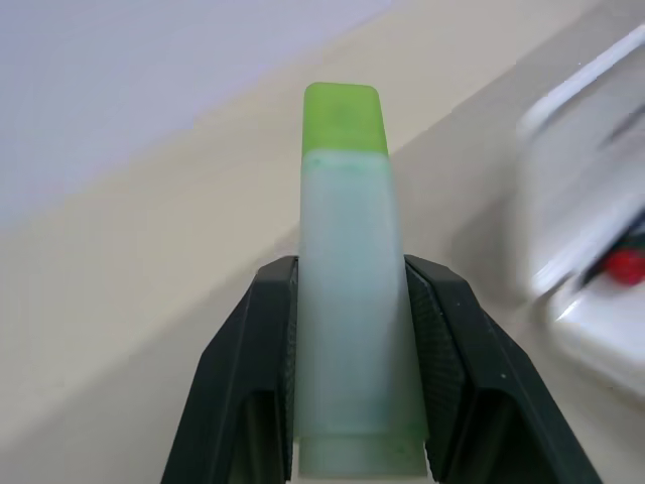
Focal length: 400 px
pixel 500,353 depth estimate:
6.3cm
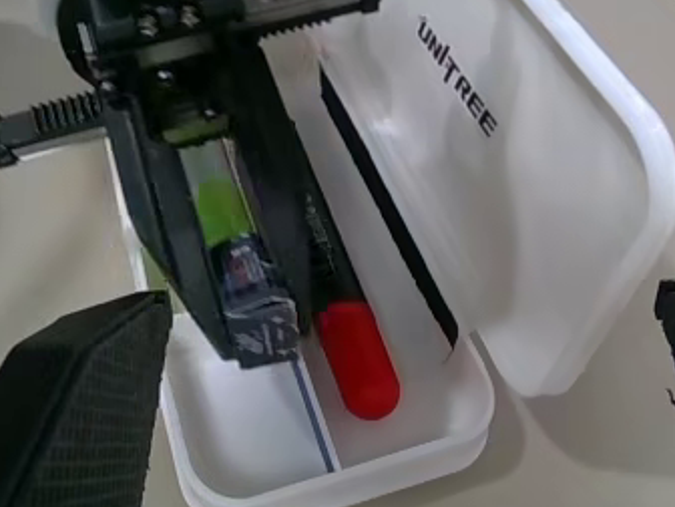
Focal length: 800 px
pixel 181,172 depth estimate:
18.2cm
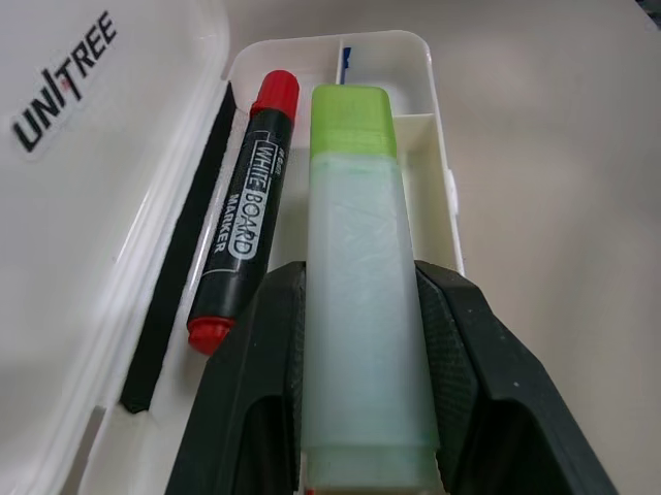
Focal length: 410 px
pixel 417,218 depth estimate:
14.1cm
